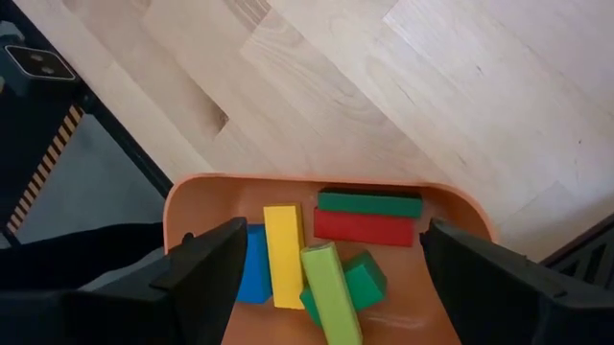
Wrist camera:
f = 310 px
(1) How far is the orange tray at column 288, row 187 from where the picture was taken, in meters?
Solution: It's 0.266 meters away.
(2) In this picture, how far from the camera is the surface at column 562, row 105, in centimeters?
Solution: 20.2 centimeters.
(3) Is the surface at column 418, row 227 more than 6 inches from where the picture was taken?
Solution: yes
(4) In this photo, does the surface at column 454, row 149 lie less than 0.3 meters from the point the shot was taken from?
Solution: yes
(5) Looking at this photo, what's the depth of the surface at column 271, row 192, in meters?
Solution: The surface at column 271, row 192 sits about 0.271 meters away.
